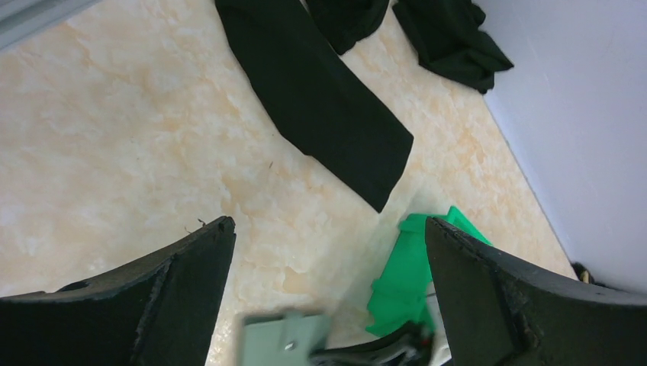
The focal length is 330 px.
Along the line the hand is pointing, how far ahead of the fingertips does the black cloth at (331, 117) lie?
23.6 cm
